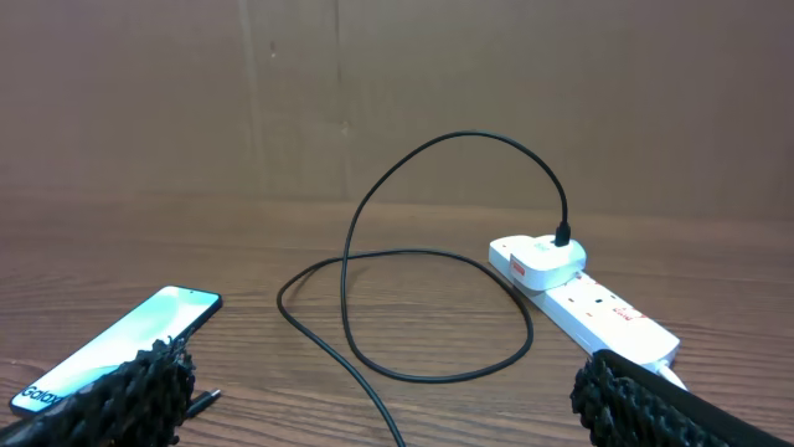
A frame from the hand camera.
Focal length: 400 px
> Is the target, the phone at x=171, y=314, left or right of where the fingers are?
left
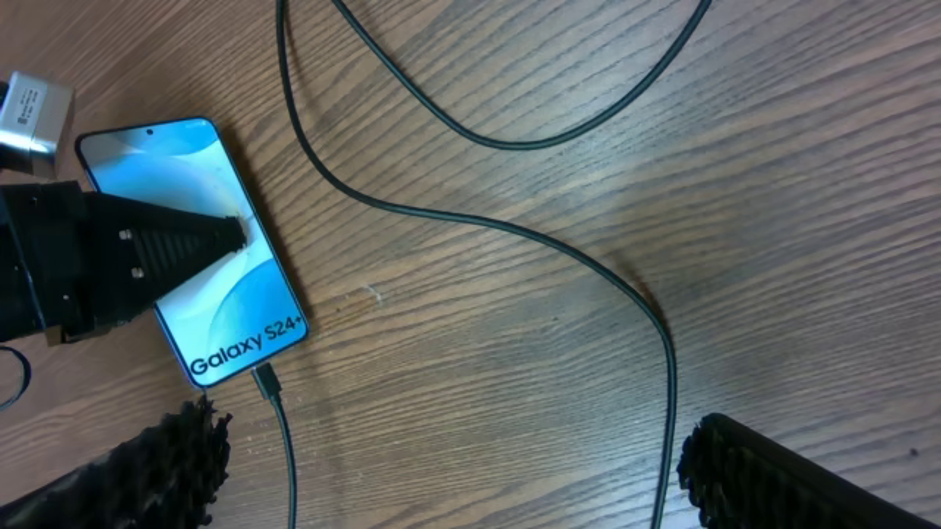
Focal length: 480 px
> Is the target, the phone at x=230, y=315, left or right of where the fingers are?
left
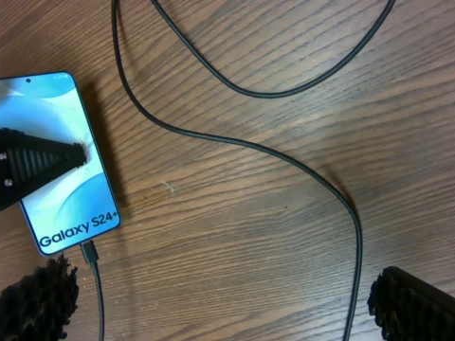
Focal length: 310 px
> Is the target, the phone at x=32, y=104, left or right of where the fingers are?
left
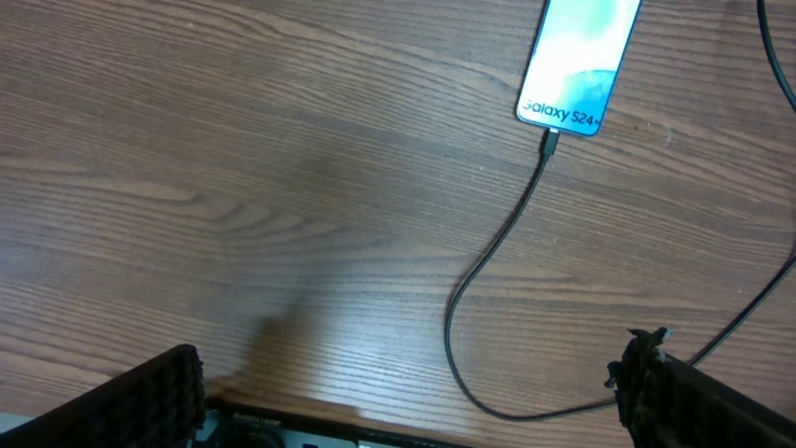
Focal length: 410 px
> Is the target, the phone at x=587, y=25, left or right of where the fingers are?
right
